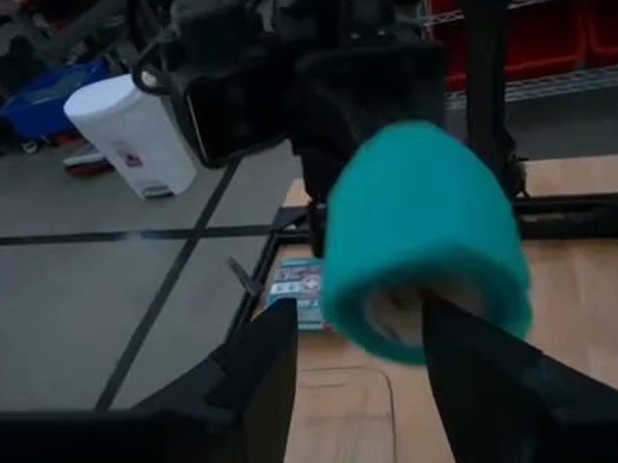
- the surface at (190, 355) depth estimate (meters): 1.69
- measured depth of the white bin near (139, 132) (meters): 2.23
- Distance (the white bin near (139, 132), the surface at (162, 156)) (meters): 0.17
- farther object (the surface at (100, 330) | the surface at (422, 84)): surface at (100, 330)
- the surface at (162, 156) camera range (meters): 2.35
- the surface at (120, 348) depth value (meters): 1.83
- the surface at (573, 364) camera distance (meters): 0.52
